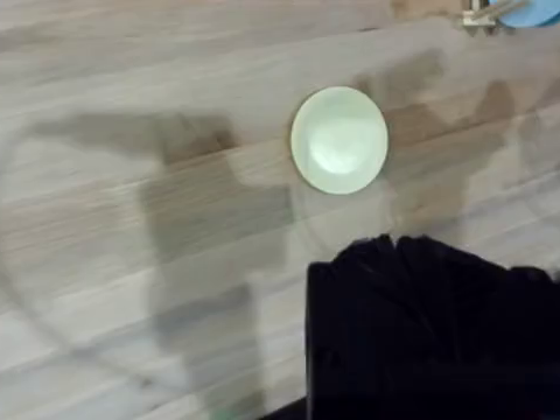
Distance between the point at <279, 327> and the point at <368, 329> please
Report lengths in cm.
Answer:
34.4
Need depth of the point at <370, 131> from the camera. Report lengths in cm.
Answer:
47.2
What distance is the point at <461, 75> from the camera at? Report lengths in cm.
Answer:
50.9
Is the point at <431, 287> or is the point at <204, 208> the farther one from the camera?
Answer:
point at <204, 208>
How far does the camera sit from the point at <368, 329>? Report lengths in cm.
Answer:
13.4
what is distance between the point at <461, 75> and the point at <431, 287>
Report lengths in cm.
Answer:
43.5
